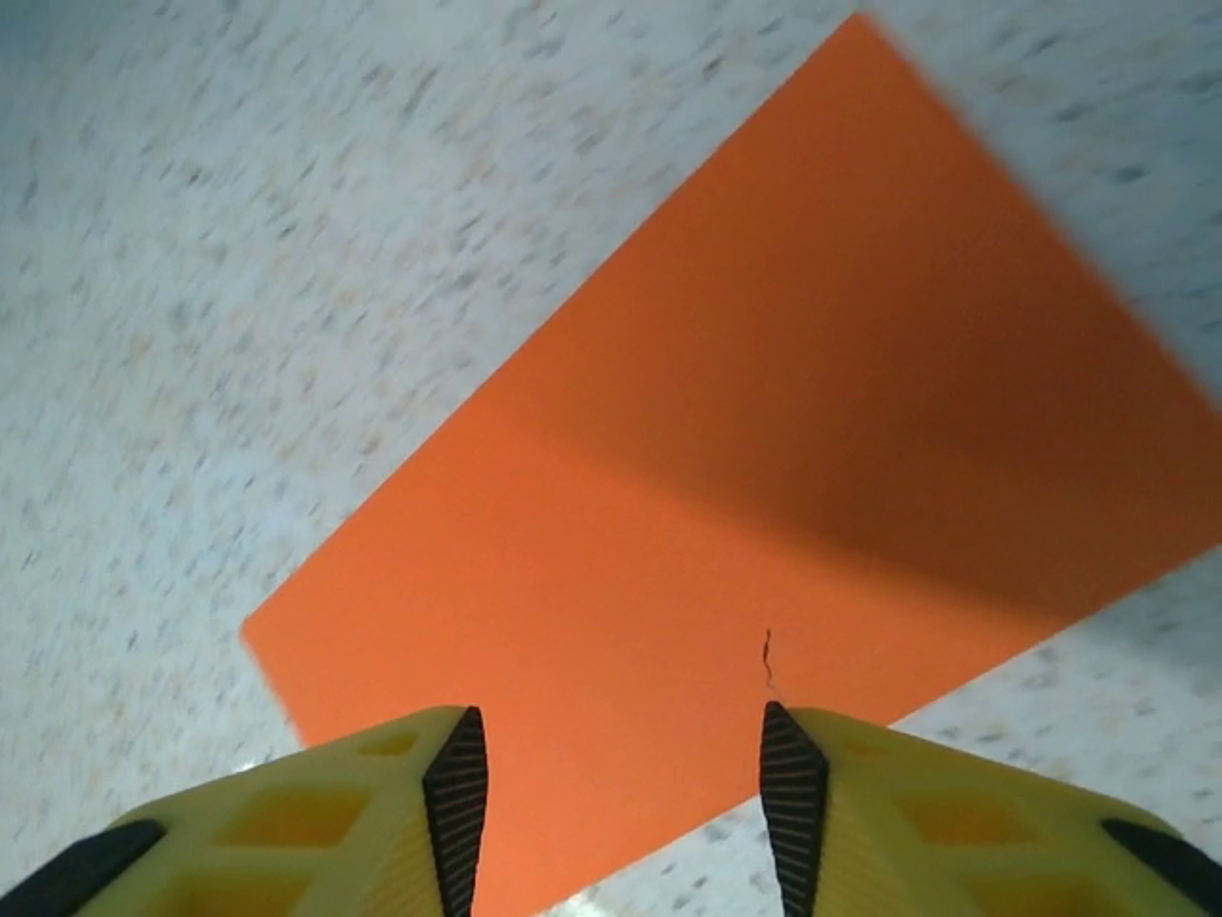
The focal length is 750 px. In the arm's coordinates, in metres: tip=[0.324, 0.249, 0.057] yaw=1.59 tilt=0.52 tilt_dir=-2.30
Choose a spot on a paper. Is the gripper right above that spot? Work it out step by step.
Paper: pixel (764, 476)
Spot straight below the gripper: (725, 625)
Gap right in the image ≈ 0.007 m
Gap up in the image ≈ 0.028 m
Image right, in the arm's axes = (cos(yaw), sin(yaw)) = (cos(1.59), sin(1.59)) = (-0.019, 1.000)
Image up, in the arm's axes = (-sin(yaw), cos(yaw)) = (-1.000, -0.019)
Move = gap right × image right + gap up × image up = 0.007 × (-0.019, 1.000) + 0.028 × (-1.000, -0.019) = (-0.028, 0.006) m
Target = tip + move = (0.324, 0.249) + (-0.028, 0.006) = (0.296, 0.255) m
Distance to move = √((-0.028)² + 0.006²) = 0.029 m
Lined up (within 0.02 m)? 0.029 ≥ 0.02, so no
